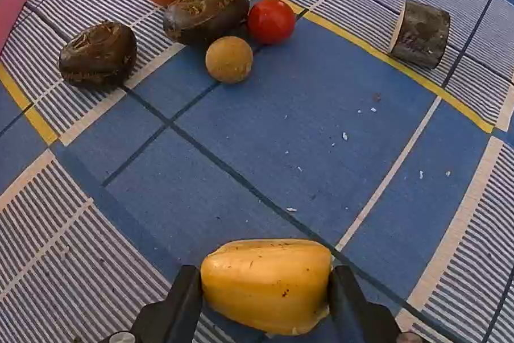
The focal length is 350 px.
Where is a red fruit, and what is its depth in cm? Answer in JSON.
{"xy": [270, 20], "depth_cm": 17.0}
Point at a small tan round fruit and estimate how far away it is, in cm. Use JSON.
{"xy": [229, 56], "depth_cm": 16.0}
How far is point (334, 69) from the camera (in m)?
0.18
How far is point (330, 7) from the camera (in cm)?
20.1
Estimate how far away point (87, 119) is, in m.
0.16
